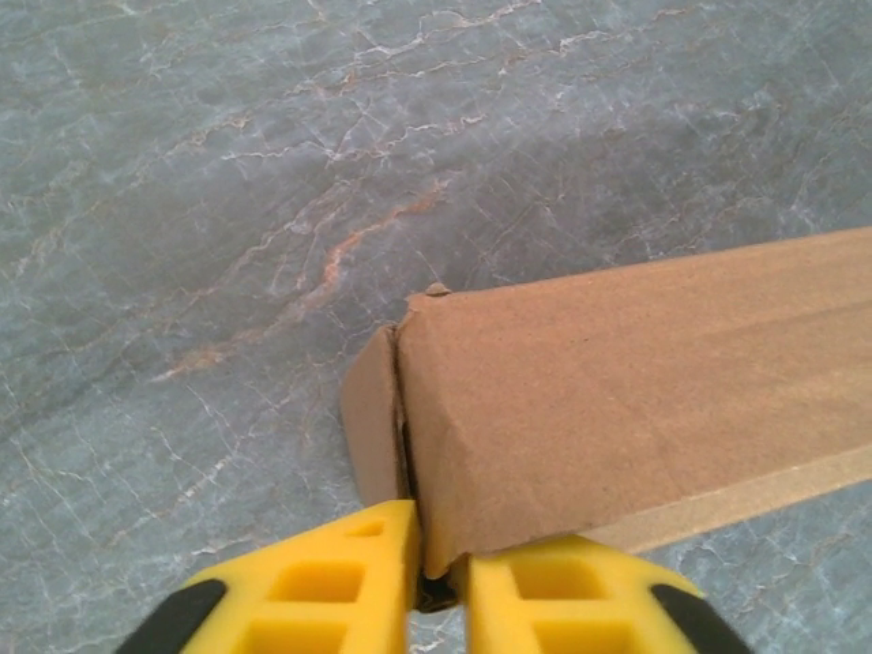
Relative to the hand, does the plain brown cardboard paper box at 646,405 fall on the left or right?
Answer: right
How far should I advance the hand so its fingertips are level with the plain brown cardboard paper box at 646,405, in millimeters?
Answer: 6
